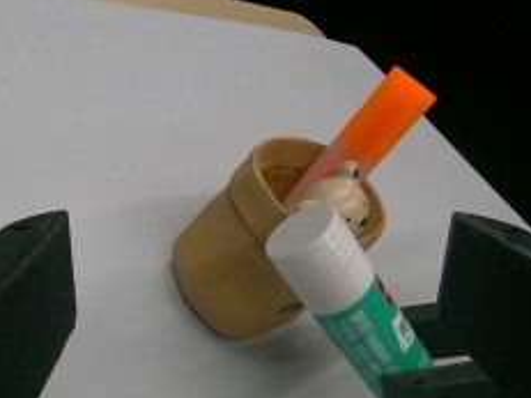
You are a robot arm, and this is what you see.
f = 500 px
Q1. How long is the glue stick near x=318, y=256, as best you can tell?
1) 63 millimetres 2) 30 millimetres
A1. 1) 63 millimetres

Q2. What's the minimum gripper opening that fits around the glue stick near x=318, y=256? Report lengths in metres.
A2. 0.023 metres.

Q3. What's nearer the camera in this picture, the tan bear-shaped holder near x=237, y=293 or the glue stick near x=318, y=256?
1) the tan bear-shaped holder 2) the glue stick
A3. 2) the glue stick

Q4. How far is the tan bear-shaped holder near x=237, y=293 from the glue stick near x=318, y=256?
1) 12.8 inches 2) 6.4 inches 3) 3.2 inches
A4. 3) 3.2 inches

